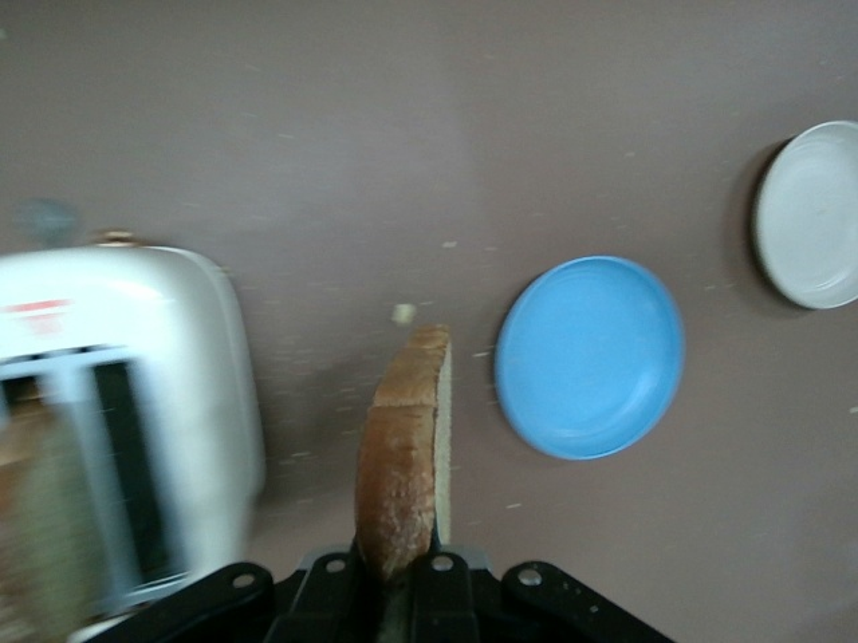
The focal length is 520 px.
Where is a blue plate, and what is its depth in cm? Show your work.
Pixel: (591, 347)
Edges: (589, 257), (589, 457)
Size in the image = 457 − 257 = 200 px
Actual size ≈ 19.7 cm
Depth = focal length × actual size ÷ size in the image = 520 × 19.7 ÷ 200 = 51.2 cm
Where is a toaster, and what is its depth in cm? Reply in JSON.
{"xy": [126, 334], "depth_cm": 26.9}
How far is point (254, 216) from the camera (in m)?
0.428
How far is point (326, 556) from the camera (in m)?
0.120
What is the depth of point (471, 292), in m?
0.483
